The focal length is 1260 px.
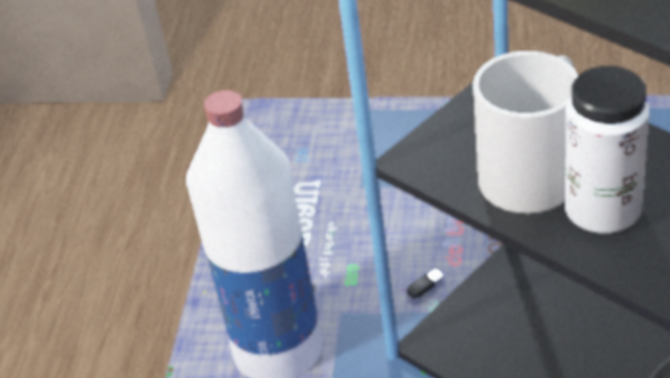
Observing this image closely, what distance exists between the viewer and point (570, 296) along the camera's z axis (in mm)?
1251

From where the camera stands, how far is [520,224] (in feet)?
3.271

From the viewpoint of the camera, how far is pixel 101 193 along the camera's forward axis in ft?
9.231

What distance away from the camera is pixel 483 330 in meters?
1.232

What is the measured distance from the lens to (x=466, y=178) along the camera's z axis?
104.5 centimetres

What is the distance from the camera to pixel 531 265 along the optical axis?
4.230ft

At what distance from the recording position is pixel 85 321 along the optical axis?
2.539m

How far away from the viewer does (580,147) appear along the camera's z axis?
0.926 metres
